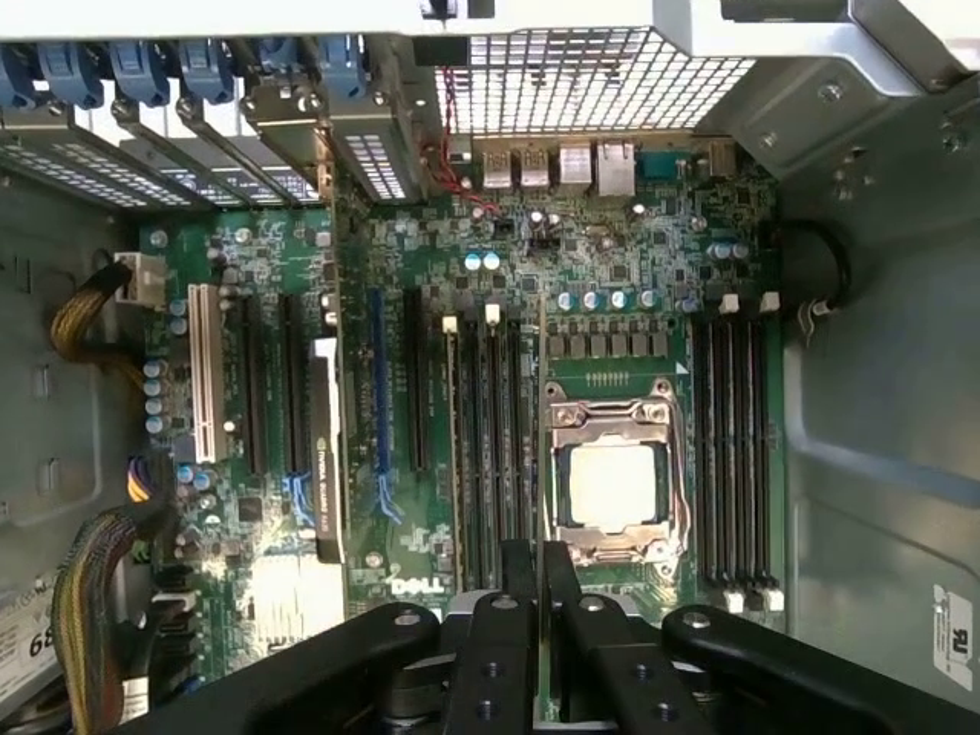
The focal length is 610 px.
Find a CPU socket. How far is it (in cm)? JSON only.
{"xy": [620, 509], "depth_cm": 30.0}
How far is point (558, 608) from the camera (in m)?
0.112
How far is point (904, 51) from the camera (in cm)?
16.6
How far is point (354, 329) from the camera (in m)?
0.250
